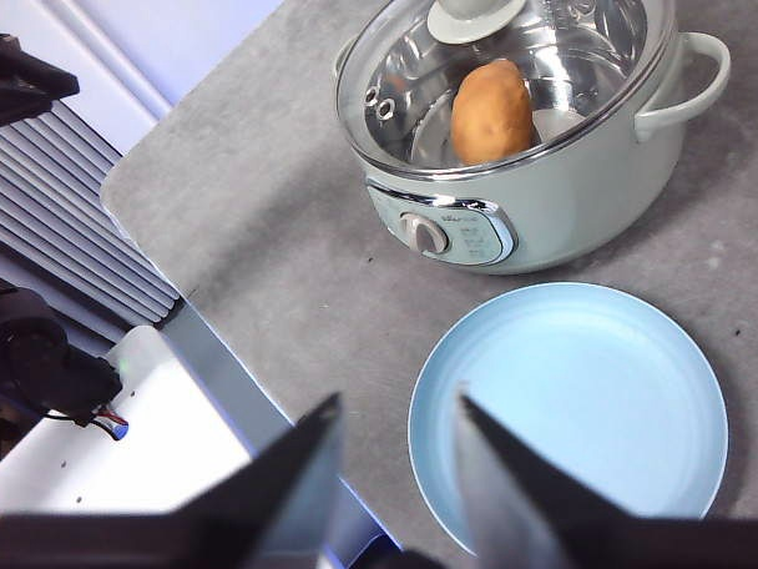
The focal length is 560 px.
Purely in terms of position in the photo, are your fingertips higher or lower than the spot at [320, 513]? The fingertips are higher in the photo.
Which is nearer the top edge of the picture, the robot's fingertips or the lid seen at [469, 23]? The lid seen at [469, 23] is nearer the top of the picture than the robot's fingertips.
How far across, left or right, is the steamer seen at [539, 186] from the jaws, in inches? Probably 3.5 in to the right.
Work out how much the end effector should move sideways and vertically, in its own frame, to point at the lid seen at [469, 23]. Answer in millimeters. You'd move 47 mm to the right and 107 mm up.
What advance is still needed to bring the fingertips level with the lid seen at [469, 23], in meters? 0.300 m along the approach axis.
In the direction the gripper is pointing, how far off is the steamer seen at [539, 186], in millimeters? 239 mm.
